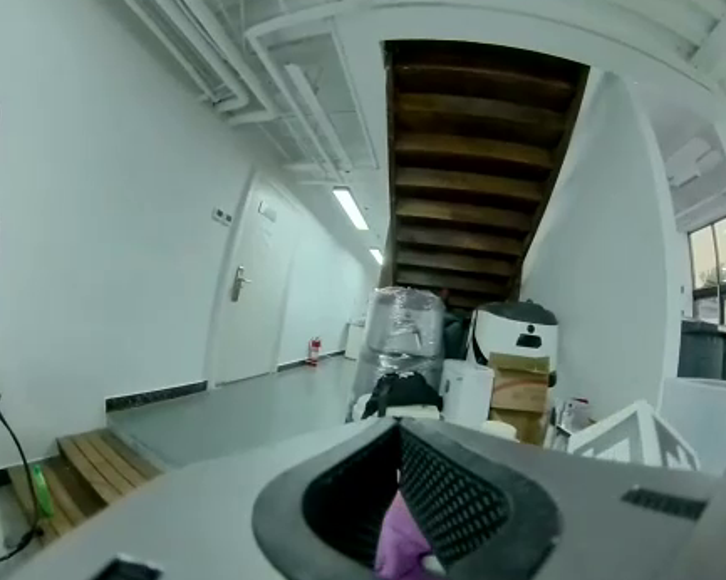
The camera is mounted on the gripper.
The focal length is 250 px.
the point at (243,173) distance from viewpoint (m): 2.2
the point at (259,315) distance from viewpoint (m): 2.7
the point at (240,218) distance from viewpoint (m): 2.2
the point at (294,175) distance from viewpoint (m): 2.9
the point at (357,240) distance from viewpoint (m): 4.8
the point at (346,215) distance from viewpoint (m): 4.1
